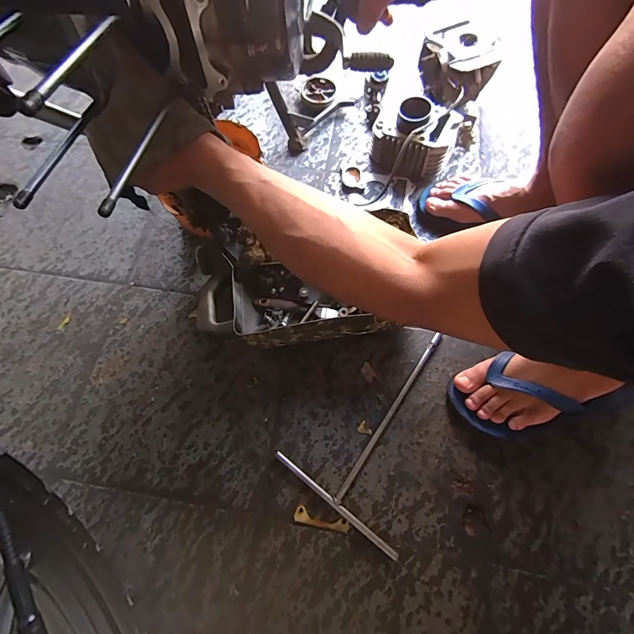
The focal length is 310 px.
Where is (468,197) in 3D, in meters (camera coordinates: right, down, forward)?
(0.257, -0.202, 0.533)

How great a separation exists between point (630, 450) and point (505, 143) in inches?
22.31

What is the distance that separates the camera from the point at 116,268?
21.88 inches

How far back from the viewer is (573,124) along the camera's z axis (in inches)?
6.94

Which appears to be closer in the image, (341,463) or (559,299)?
(559,299)

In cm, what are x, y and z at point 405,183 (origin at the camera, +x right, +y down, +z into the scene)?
(17.1, -25.7, 60.6)

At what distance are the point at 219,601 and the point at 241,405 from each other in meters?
0.234

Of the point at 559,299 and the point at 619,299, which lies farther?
the point at 559,299

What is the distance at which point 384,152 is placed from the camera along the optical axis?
587mm

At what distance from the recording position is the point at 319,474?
0.434 m

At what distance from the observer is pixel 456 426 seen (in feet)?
1.505

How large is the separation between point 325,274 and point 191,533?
391 millimetres

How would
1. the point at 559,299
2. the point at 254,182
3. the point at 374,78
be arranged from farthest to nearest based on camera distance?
the point at 374,78 > the point at 254,182 > the point at 559,299

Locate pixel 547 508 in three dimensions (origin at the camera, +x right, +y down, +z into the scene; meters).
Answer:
(0.299, 0.249, 0.409)

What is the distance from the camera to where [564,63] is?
319mm

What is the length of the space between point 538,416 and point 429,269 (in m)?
0.327

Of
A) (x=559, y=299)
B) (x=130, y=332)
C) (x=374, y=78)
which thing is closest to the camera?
(x=559, y=299)

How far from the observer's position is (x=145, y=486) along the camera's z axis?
0.434 metres

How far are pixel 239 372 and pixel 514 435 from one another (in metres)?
0.397

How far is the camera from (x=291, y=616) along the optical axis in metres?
0.380

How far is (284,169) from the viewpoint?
628 mm

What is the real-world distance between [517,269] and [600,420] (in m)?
0.430
